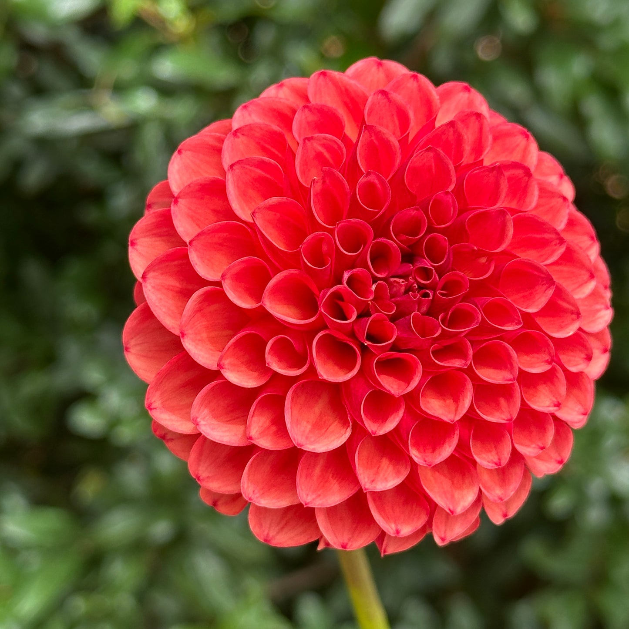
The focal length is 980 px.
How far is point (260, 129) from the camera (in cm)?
19.8
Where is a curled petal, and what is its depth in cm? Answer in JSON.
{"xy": [169, 288], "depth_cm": 19.4}
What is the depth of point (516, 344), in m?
0.20
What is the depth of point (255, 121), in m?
0.20
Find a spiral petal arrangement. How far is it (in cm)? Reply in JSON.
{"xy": [368, 311], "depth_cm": 20.4}
